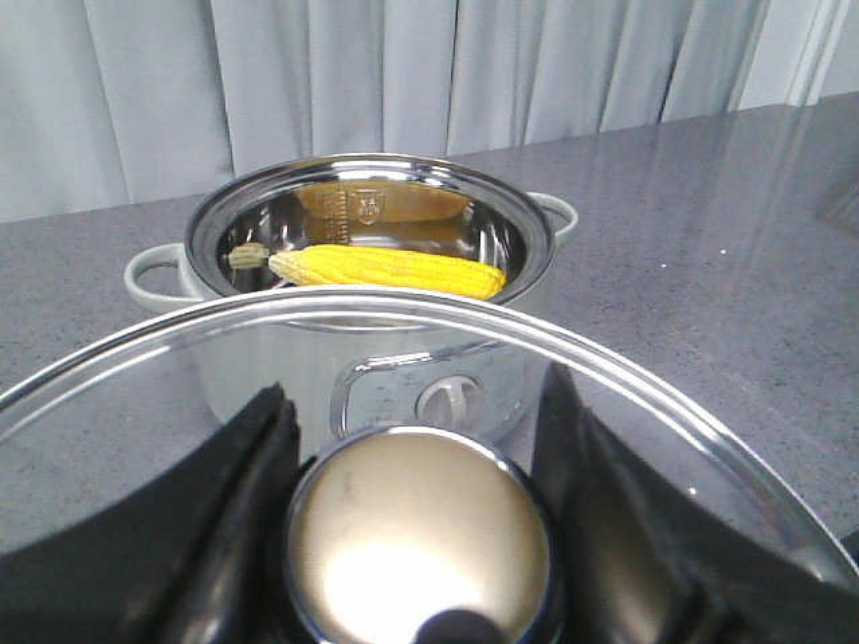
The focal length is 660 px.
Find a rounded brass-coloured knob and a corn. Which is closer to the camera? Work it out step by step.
Rounded brass-coloured knob: at (420, 530), depth ≈ 9.1 cm
Corn: at (389, 273), depth ≈ 45.8 cm
Comparison: 9.1 < 45.8
Closer: rounded brass-coloured knob
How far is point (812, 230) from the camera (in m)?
0.75
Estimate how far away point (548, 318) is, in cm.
58.0
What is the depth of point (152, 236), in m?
0.67
